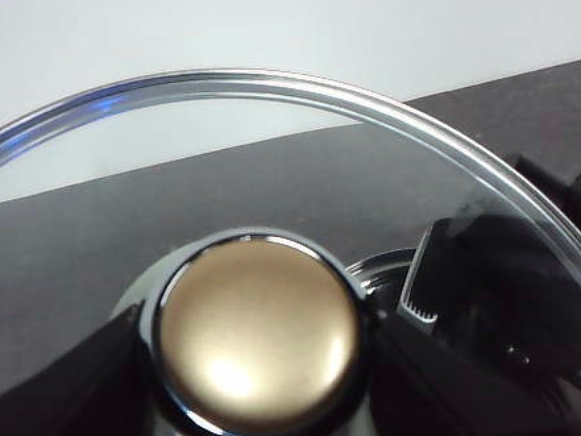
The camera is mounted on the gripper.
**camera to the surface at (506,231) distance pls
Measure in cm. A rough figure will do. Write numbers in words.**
Twenty-five centimetres

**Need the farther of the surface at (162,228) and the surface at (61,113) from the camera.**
The surface at (162,228)

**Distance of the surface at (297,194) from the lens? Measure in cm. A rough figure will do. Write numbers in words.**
Eighty-one centimetres

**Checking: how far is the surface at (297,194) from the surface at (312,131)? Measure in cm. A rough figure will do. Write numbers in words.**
Sixteen centimetres

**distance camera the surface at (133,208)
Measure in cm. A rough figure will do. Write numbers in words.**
Eighty-two centimetres

